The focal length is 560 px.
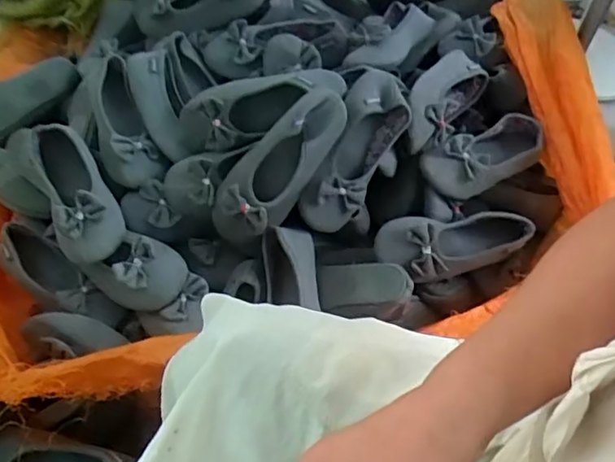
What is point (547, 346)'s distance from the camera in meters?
0.30

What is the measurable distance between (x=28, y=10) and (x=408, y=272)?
1.18 meters

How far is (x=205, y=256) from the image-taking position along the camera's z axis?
847mm

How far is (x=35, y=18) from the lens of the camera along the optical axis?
54.09 inches

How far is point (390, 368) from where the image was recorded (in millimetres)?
442

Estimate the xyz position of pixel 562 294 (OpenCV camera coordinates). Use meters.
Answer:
(0.147, 0.036, 0.321)

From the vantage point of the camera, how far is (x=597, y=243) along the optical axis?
1.084ft

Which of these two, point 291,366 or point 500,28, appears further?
point 500,28

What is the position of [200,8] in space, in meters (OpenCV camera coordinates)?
(-0.204, -0.424, 1.058)

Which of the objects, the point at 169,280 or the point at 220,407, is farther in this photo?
the point at 169,280

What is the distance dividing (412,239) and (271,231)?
19.7 cm

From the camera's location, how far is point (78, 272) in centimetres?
83.5

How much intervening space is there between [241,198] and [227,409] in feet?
1.25

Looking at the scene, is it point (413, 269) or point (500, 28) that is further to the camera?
point (500, 28)

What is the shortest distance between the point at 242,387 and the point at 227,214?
37.9 cm

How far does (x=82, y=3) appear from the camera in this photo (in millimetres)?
1309

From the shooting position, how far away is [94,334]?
30.10 inches

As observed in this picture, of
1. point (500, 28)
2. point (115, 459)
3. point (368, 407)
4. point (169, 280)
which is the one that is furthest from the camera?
point (500, 28)

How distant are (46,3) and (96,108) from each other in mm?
637

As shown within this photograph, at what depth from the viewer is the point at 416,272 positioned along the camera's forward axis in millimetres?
773

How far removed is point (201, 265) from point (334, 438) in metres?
0.59

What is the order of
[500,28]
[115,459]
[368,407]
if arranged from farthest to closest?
[500,28]
[115,459]
[368,407]

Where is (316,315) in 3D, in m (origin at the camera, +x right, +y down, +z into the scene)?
(0.008, 0.075, 0.489)
